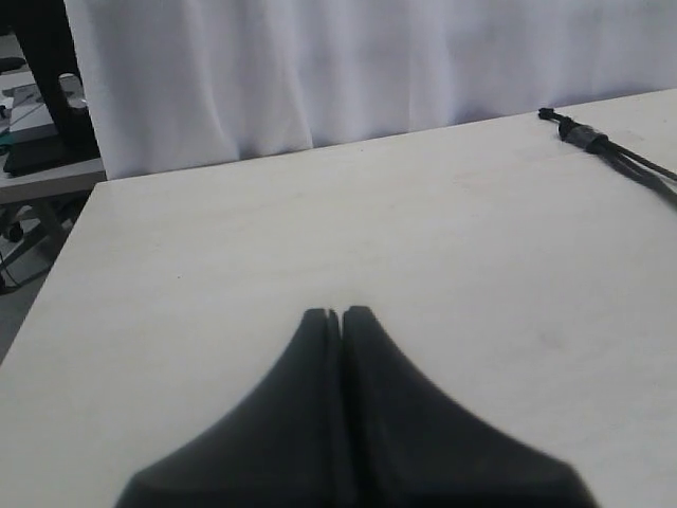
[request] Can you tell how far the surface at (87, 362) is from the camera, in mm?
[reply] about 388 mm
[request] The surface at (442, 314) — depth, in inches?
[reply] about 15.3 in
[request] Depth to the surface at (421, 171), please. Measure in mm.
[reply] about 578 mm
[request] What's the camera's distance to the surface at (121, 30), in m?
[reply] about 0.552 m
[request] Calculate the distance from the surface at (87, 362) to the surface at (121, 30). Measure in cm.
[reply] about 35.1 cm
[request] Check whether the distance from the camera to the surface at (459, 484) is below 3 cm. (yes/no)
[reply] no
